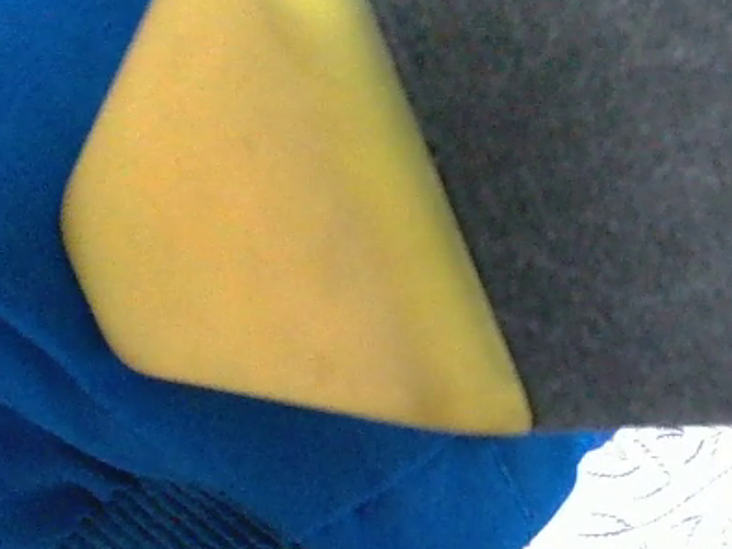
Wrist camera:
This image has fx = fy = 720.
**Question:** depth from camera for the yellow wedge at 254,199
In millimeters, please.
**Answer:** 42 mm.

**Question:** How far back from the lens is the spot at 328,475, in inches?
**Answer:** 2.5 in.

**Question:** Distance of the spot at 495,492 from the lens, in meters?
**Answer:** 0.071 m.

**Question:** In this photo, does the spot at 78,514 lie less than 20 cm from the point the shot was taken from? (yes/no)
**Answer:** Yes.

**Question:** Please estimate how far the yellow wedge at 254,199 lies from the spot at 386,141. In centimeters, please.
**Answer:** 0.9 cm.

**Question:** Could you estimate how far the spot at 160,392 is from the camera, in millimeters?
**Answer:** 64 mm.

